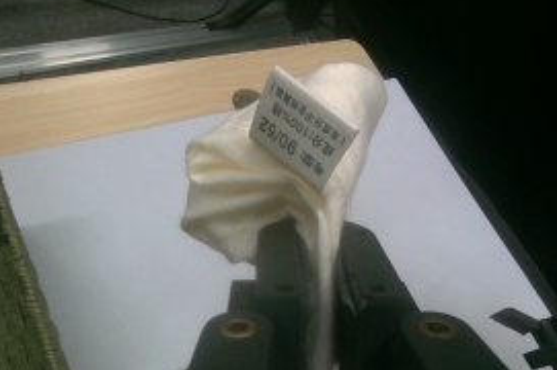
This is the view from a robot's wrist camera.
> How wide does the small printed size label measure? A rough figure will do.
2 cm or so.
> How far away does the small printed size label sit from the point where this was shot? A rough figure will do.
Approximately 9 cm.
